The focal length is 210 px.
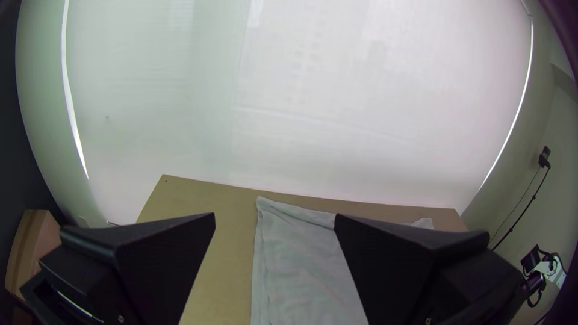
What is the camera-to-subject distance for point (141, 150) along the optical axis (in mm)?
540

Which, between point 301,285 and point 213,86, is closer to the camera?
point 301,285

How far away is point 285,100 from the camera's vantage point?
48.2cm

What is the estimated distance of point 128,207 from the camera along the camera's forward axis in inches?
27.15

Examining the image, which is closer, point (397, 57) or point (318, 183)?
point (397, 57)

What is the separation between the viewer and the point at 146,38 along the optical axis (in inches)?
14.14

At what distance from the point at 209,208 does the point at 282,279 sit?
0.26m

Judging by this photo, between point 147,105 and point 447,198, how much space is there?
122.0cm

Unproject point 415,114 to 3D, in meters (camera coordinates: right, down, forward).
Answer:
(0.414, -0.150, 0.503)

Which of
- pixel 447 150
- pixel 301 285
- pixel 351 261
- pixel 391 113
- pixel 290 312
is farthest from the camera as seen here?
pixel 447 150

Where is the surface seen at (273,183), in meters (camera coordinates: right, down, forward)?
(-0.009, 0.057, 0.626)

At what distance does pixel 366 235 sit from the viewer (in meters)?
0.07

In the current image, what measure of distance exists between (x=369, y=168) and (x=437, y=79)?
14.19 inches

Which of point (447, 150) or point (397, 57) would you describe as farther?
point (447, 150)

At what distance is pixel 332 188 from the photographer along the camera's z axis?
645mm

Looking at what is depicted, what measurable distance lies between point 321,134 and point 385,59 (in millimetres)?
265

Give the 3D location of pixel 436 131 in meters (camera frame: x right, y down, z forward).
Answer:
(0.534, -0.112, 0.533)

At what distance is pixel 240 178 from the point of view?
0.61 m

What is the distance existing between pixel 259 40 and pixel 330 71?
17.9cm

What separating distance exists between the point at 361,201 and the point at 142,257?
0.73 meters

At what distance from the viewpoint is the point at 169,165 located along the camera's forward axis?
574mm

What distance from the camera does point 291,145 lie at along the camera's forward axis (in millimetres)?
553

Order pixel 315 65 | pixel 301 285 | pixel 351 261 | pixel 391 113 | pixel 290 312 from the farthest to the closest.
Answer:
pixel 391 113, pixel 315 65, pixel 301 285, pixel 290 312, pixel 351 261
